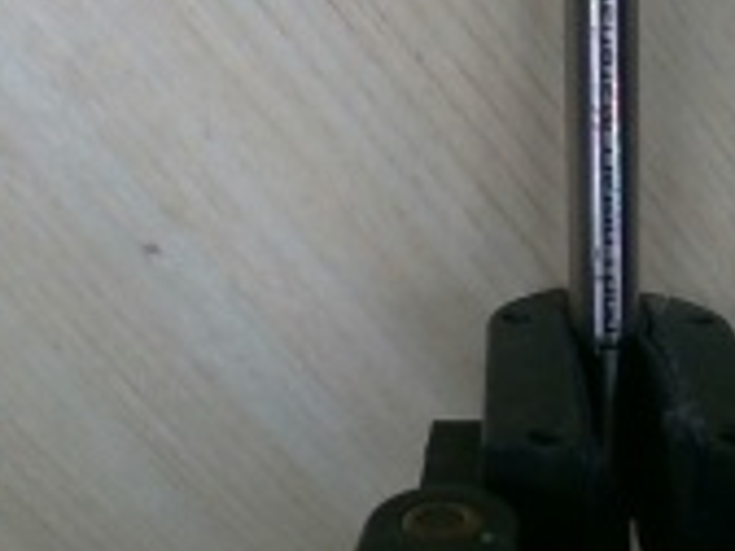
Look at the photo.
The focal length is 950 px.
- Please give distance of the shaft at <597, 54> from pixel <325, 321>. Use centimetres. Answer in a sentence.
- I get 4.6 cm.
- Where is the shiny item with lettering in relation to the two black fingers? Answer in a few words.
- Between the two black fingers
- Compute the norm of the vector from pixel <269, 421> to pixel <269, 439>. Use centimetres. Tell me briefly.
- Looks like 0.2 cm.
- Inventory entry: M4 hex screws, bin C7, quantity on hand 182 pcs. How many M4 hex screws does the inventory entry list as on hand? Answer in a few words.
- 182 pcs
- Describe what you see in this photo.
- A black gripper at the lower right is holding a thin, shiny metallic rod with dark lettering along it. Behind them is a pale surface with diagonal, wood-like grain and one small dark speck. The picture is rather blurry.
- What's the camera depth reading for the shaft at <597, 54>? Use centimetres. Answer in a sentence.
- The camera is 8.0 cm from the shaft at <597, 54>.
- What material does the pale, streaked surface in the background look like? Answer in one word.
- Wood
